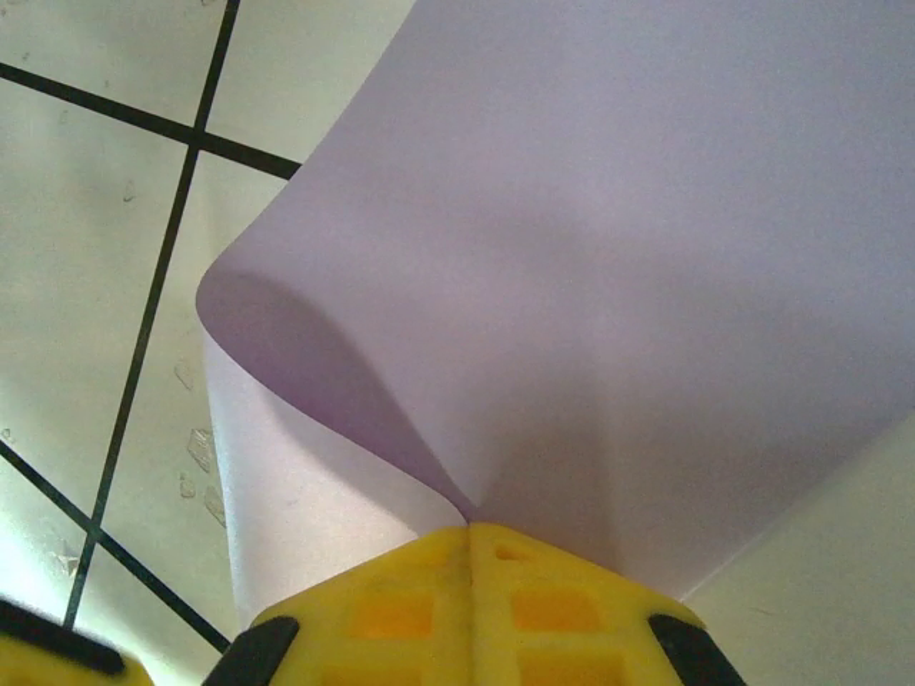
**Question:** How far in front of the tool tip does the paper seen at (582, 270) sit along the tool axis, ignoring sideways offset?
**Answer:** about 1.6 cm

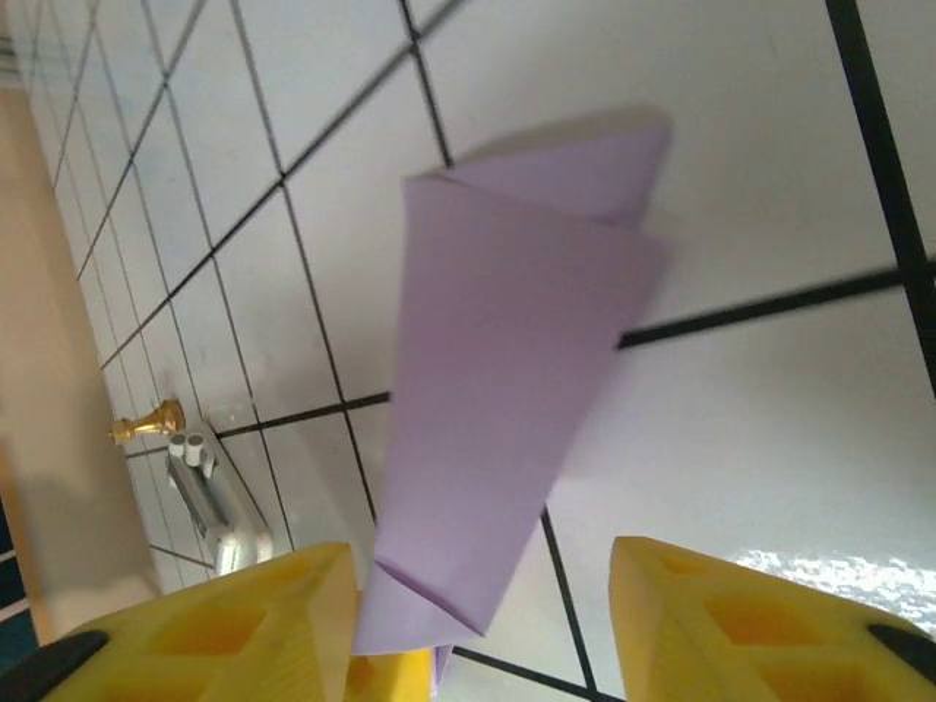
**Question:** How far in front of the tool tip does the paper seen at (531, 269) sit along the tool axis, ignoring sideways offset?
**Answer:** about 8.1 cm

